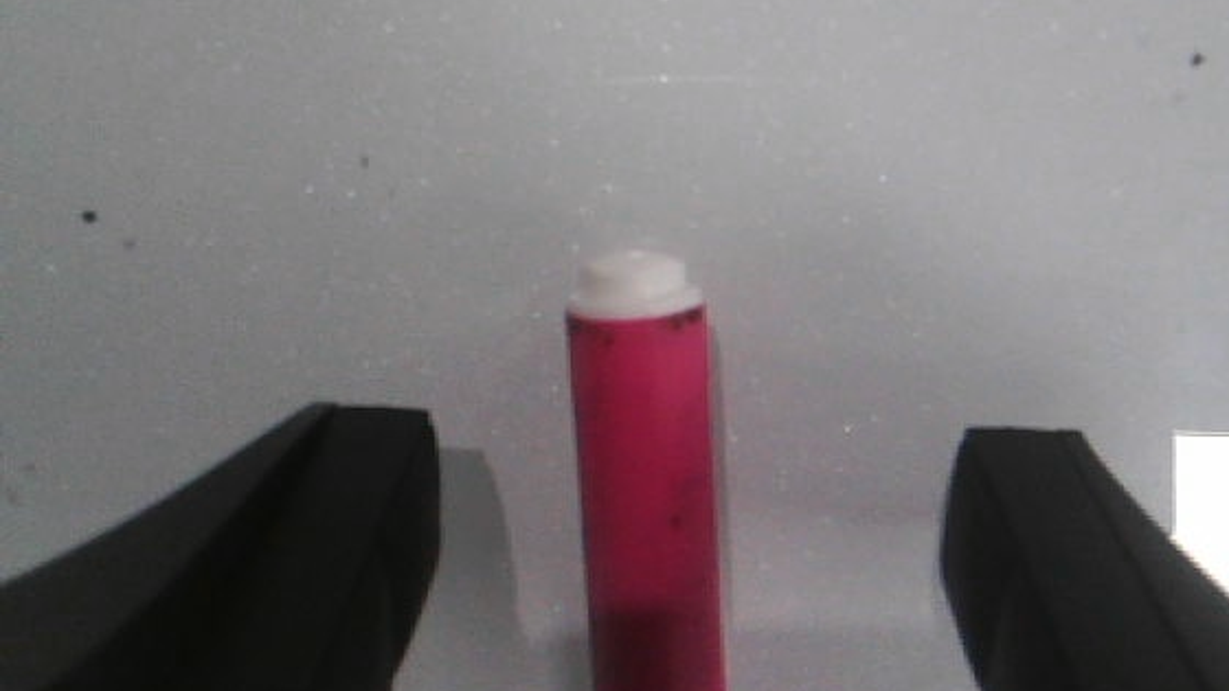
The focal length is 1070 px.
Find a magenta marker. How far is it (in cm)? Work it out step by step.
Position in the image: (637, 319)
Edge pixels: (584, 542), (716, 535)
Apparent size = sqrt((716 - 584)^2 + (542 - 535)^2) = 132 px
Physical size: about 1.5 cm
Depth = focal length * physical size / apparent size = 1070 * 1.5 / 132 = 12.2 cm
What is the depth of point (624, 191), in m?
0.128
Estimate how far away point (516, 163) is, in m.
0.129
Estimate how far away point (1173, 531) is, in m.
0.129
